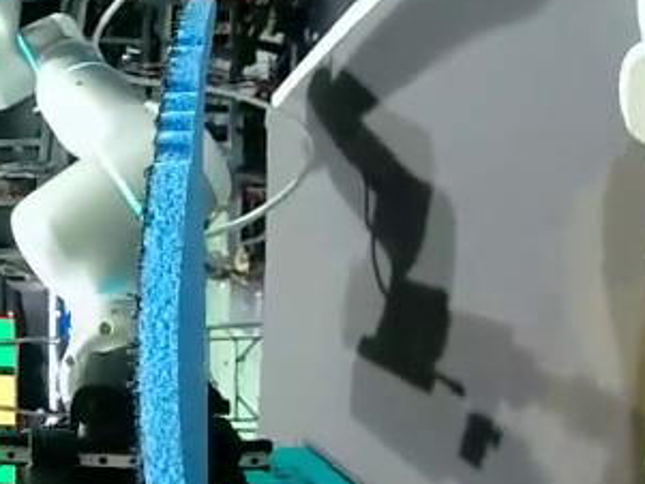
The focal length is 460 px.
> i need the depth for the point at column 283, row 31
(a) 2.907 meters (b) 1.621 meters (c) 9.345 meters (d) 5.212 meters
(a) 2.907 meters
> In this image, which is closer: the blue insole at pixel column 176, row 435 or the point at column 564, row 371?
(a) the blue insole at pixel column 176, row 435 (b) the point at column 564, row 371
(a) the blue insole at pixel column 176, row 435
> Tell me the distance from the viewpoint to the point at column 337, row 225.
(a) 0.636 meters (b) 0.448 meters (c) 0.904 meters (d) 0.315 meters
(a) 0.636 meters
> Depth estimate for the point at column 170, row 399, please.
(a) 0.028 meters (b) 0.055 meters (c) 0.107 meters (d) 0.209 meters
(b) 0.055 meters
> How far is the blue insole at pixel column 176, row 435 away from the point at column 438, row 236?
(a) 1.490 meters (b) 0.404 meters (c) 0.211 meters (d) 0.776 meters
(b) 0.404 meters
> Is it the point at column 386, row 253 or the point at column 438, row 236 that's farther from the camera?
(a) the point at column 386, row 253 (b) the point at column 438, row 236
(a) the point at column 386, row 253
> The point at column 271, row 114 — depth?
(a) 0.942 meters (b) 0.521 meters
(a) 0.942 meters
